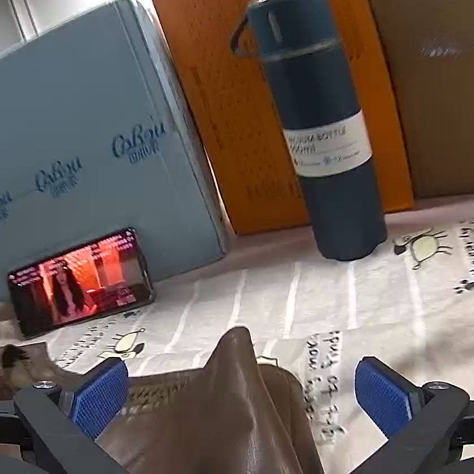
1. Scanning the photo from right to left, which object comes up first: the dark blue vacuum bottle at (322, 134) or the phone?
the dark blue vacuum bottle
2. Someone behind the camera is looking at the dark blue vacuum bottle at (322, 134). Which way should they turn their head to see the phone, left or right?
left
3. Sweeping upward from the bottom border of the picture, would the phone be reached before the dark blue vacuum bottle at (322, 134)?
yes
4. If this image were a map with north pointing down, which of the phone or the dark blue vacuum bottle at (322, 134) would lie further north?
the phone
